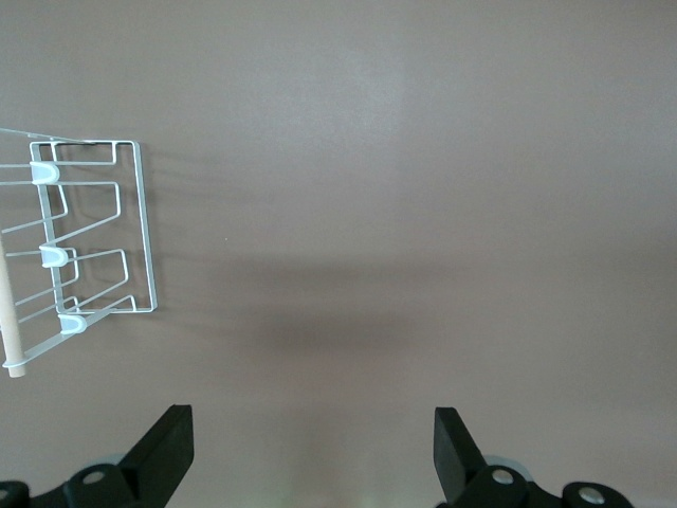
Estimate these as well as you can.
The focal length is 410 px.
What's the distance to pixel (151, 277) from the camera position (inches)? Number only.
21.9
Taking depth into account, what's the distance between pixel (161, 173) and the rack seen at (72, 324) (inches)? Number only.
8.5
For the log: distance between pixel (498, 19) and pixel (46, 291) (inches)? Number only.
26.4
Out of the rack seen at (72, 324) and pixel (455, 202), which is closer in?
rack seen at (72, 324)
Tell me the distance between pixel (151, 277) and pixel (291, 104). Give it in inches. Number only.
11.7
Depth check: which is nearer the camera, pixel (291, 104) or pixel (518, 424)?
pixel (291, 104)
Distance of pixel (46, 291) from the lens (inches)? Number only.
21.0
Measure the straight-line distance from pixel (455, 202) to pixel (518, 424). Give it in inches. Number only.
13.7
